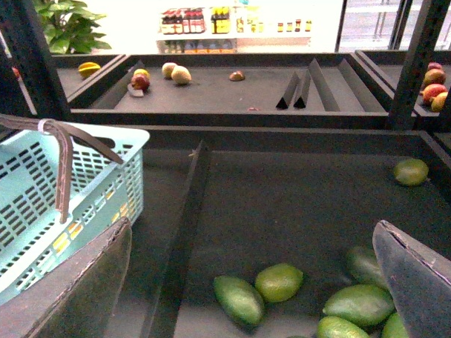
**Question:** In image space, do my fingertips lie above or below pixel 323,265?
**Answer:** above

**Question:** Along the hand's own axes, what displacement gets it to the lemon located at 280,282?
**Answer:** right 3.0 inches / down 13.5 inches / forward 9.7 inches

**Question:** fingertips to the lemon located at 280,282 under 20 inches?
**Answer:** yes

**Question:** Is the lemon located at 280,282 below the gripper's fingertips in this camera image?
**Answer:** yes

